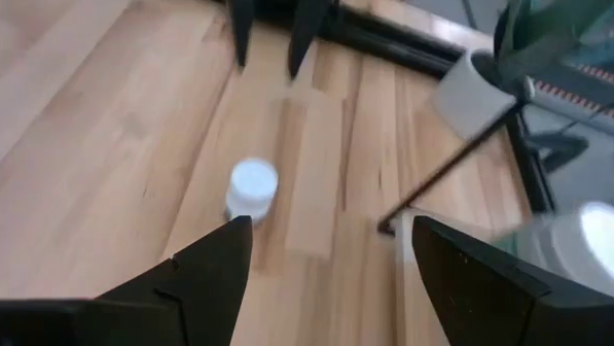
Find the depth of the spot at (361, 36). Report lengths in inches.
18.2
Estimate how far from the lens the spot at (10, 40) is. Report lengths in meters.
0.313
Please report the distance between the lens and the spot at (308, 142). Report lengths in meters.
0.354
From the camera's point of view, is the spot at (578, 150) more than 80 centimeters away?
No
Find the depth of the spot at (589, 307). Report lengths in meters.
0.050
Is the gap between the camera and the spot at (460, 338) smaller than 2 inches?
No
